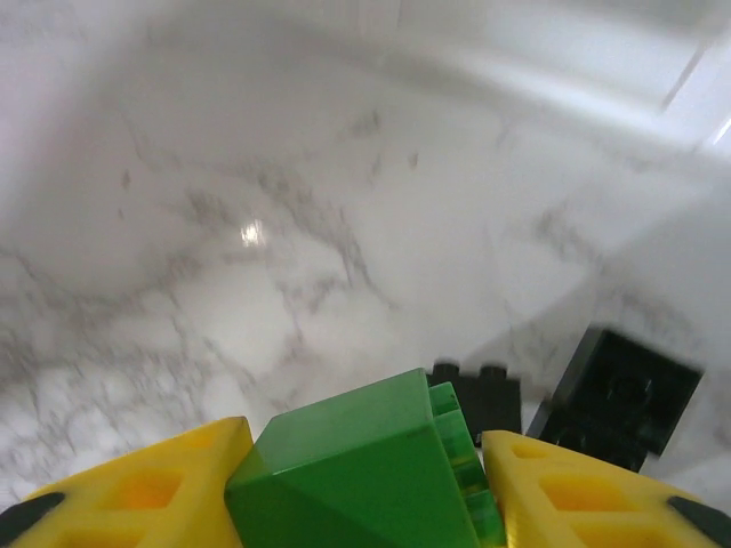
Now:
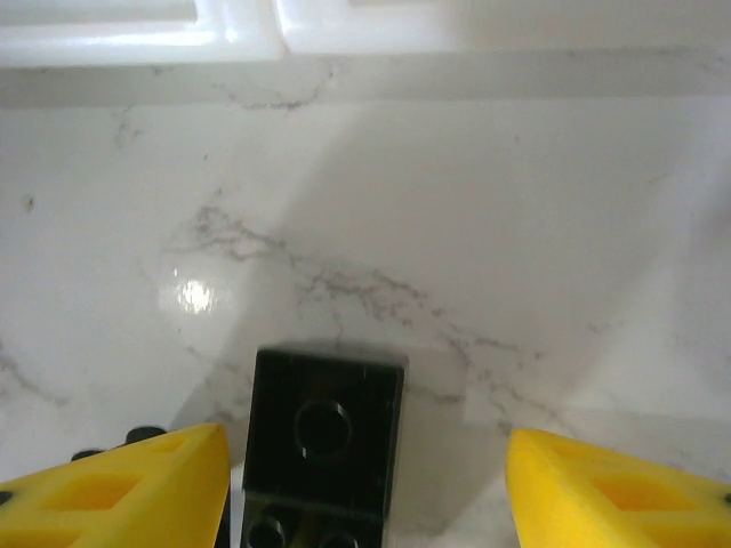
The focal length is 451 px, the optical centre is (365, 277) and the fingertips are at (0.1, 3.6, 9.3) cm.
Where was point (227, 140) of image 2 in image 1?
[582, 173]
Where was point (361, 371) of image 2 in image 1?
[672, 365]
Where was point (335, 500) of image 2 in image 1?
[623, 434]
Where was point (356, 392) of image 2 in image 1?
[664, 375]
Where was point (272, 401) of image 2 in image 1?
[602, 361]
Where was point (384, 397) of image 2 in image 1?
[684, 384]
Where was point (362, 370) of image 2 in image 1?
[673, 365]
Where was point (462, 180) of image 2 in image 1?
out of view
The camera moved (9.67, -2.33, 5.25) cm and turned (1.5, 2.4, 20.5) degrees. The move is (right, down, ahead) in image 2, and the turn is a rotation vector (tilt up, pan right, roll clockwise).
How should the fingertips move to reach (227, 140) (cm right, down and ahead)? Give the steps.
In image 1: (582, 173)
Lens distortion: small
With the camera's turn undone = (582, 173) rotated by (-1.5, -2.4, -20.5) degrees = (512, 123)
Disparity in x = 512 - 227 = 285 px
Pixels from centre = 512 - 365 = 147 px
Depth = (focal length * move right - pixels from centre * move ahead) / disparity = (451 * 9.67 - 147 * 5.25) / 285 = (4361.17 - 771.75) / 285 = 3589.42 / 285 = 12.6 cm
Right of the camera = (x - centre x) * depth / focal length = (227 - 365) * 12.6 / 451 = -3.9 cm
Down from the camera = (y - centre y) * depth / focal length = (140 - 277) * 12.6 / 451 = -3.8 cm
Offset = (right, down, depth) - fingertips = (-3.9, -3.8, 12.6) - (0.1, 3.6, 9.3) = (-4.0, -7.4, 3.3) cm
If I closed now, would that point be between the fingertips? no
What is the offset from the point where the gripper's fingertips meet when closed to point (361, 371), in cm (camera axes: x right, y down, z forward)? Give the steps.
In image 1: (672, 365)
Lens distortion: small
With the camera's turn undone = (672, 365) rotated by (-1.5, -2.4, -20.5) degrees = (659, 267)
Disparity in x = 659 - 361 = 298 px
Pixels from centre = 659 - 365 = 294 px
Depth = (focal length * move right - pixels from centre * move ahead) / disparity = (451 * 9.67 - 294 * 5.25) / 298 = (4361.17 - 1543.5) / 298 = 2817.67 / 298 = 9.5 cm
Right of the camera = (x - centre x) * depth / focal length = (361 - 365) * 9.5 / 451 = -0.1 cm
Down from the camera = (y - centre y) * depth / focal length = (371 - 277) * 9.5 / 451 = 2.0 cm
Offset = (right, down, depth) - fingertips = (-0.1, 2.0, 9.5) - (0.1, 3.6, 9.3) = (-0.2, -1.6, 0.2) cm
If I closed now, would that point be between the fingertips? maybe
